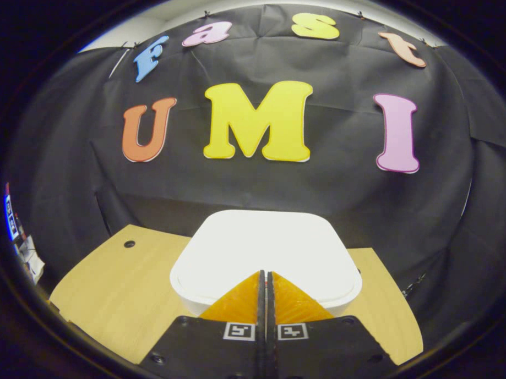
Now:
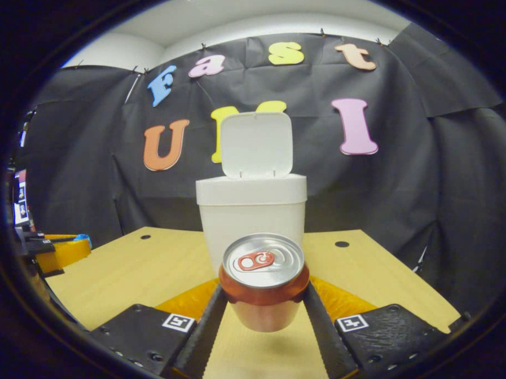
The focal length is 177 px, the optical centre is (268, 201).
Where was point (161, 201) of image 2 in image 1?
[144, 200]
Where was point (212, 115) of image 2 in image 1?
[207, 93]
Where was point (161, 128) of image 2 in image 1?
[143, 109]
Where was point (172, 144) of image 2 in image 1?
[155, 130]
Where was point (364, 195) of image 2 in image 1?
[387, 216]
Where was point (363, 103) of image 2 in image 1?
[412, 105]
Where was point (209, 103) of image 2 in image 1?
[204, 78]
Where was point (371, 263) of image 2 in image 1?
[378, 304]
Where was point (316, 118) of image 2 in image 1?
[350, 113]
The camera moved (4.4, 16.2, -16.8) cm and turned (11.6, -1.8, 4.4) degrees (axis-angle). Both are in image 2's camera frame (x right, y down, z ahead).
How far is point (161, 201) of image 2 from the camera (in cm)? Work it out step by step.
Match in image 1: (144, 200)
Lens distortion: too large to triangulate
Depth ≈ 80.0 cm
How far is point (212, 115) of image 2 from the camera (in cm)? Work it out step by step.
Match in image 1: (207, 93)
Lens distortion: too large to triangulate
Depth ≈ 71.5 cm
